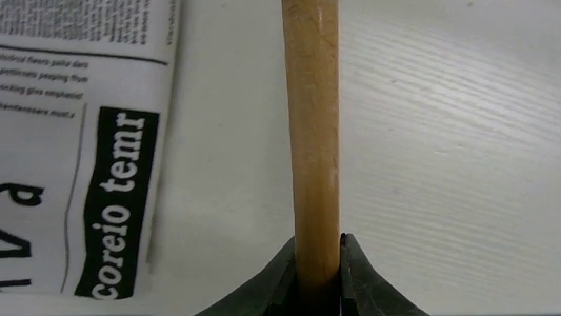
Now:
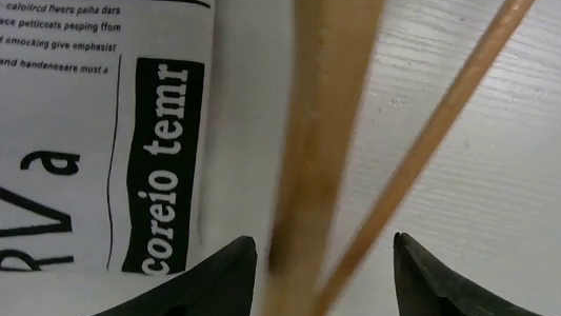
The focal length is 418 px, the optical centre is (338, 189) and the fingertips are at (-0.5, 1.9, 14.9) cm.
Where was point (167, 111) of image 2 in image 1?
[123, 153]
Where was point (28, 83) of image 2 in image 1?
[5, 123]
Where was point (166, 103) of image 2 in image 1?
[123, 147]
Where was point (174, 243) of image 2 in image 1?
[123, 271]
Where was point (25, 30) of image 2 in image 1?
[5, 76]
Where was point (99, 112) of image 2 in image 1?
[64, 151]
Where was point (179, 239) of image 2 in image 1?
[128, 267]
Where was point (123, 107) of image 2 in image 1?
[85, 149]
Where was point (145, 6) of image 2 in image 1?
[110, 63]
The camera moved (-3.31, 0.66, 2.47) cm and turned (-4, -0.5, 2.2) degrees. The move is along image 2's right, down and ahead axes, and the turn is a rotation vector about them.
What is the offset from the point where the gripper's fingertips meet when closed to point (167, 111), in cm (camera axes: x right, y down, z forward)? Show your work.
Same point in image 1: (123, 153)
Lens distortion: small
Corrected for the turn = (123, 153) rotated by (4, 0.5, -2.2) degrees = (124, 132)
Parallax in x = 124 - 167 = -43 px
Pixels from centre = 124 - 338 = -214 px
Depth = (focal length · move right - pixels from centre · move ahead) / parallax = (418 · (-3.31) - (-214) · 2.47) / (-43) = (-1383.58 - (-528.58)) / (-43) = -855 / (-43) = 19.9 cm
Right of the camera = (x - centre x) · depth / focal length = (167 - 338) · 19.9 / 418 = -8.1 cm
Down from the camera = (y - centre y) · depth / focal length = (111 - 189) · 19.9 / 418 = -3.7 cm
From the fingertips = (right, down, depth) - fingertips = (-8.1, -3.7, 19.9) - (-0.5, 1.9, 14.9) = (-7.6, -5.6, 5.0) cm
Between the fingers? no
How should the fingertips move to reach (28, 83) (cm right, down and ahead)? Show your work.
Same point in image 1: (5, 123)
Lens distortion: too large to triangulate
Depth ≈ 20.3 cm
Right of the camera ≈ -15.3 cm
Down from the camera ≈ -5.2 cm
From the fingertips = (right, down, depth) - fingertips = (-15.3, -5.2, 20.3) - (-0.5, 1.9, 14.9) = (-14.8, -7.1, 5.4) cm
Between the fingers? no
